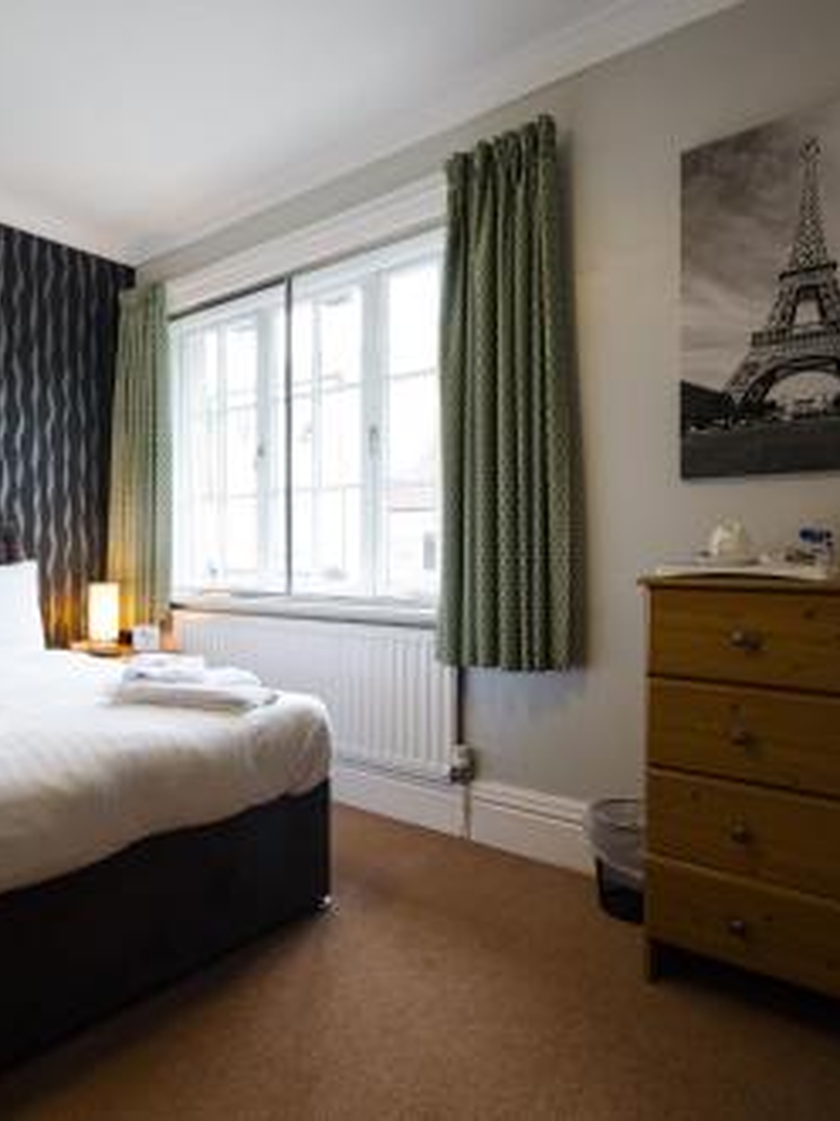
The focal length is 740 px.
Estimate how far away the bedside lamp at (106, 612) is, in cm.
374.8
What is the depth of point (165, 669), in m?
2.169
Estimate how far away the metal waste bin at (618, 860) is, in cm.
211.9
